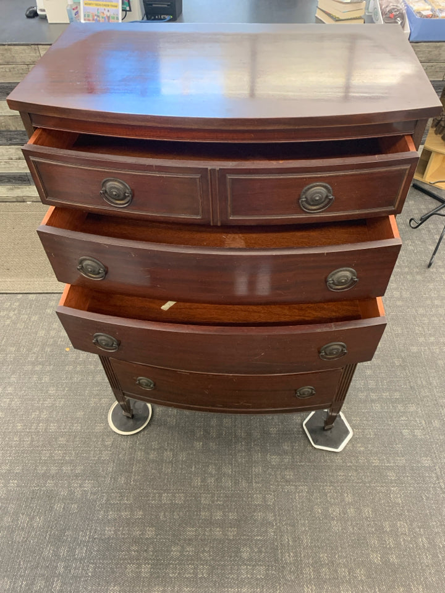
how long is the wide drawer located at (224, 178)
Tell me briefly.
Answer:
Maybe 0.86 m.
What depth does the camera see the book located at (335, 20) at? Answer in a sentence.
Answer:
The depth is 2.51 m.
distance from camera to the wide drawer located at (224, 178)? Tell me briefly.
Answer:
About 1.65 m.
